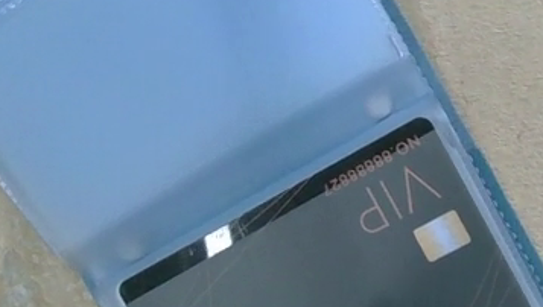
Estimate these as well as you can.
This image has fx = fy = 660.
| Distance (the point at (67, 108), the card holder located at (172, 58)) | 1.1 inches |
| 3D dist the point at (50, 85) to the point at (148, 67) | 0.9 inches |
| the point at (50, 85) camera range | 6.4 inches |
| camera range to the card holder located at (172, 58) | 6.2 inches |
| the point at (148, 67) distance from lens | 6.2 inches |
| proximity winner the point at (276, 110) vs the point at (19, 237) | the point at (276, 110) |
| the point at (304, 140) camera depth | 6.1 inches |
